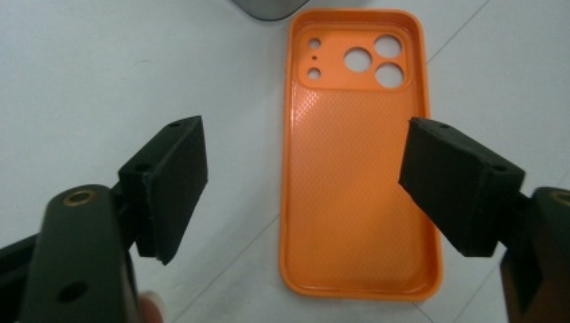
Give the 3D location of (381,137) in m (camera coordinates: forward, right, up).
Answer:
(0.157, 0.052, 0.013)

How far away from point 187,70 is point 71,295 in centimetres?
14.8

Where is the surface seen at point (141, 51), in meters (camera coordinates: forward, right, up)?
(0.179, -0.088, 0.068)

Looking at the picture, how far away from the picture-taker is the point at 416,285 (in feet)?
0.453

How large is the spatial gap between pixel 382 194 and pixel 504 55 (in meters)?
0.115

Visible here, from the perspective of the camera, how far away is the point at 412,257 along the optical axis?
141 millimetres

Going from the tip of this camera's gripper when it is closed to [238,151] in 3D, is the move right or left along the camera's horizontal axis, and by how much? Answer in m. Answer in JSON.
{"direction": "left", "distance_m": 0.030}

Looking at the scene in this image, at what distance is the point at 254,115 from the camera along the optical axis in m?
0.165

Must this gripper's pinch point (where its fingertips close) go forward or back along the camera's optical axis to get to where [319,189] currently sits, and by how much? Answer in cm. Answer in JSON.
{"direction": "forward", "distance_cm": 4.3}

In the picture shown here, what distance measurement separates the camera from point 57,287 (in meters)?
0.049

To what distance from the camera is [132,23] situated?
0.605ft

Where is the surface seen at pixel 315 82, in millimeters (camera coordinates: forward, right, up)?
(167, 17, 45)

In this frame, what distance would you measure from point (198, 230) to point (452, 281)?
0.127 metres

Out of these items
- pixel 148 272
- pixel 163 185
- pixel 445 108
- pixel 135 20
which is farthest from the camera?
pixel 135 20

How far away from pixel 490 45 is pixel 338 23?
9.2 centimetres

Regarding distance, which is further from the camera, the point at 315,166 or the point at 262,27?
the point at 262,27

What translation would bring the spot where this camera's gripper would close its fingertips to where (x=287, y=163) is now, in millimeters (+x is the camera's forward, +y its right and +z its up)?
(44, -4, -6)

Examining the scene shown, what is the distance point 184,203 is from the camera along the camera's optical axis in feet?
0.295

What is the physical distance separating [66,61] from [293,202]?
0.164m

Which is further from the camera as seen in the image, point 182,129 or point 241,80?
point 241,80

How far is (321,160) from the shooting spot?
0.154m

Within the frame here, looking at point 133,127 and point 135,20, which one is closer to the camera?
point 133,127

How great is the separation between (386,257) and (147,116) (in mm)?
149

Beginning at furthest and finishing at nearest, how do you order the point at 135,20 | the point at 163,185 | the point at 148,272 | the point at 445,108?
the point at 135,20, the point at 445,108, the point at 148,272, the point at 163,185

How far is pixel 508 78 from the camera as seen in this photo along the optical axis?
0.550 feet

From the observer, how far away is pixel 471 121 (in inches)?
6.34

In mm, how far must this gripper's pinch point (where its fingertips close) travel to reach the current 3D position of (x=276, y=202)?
52
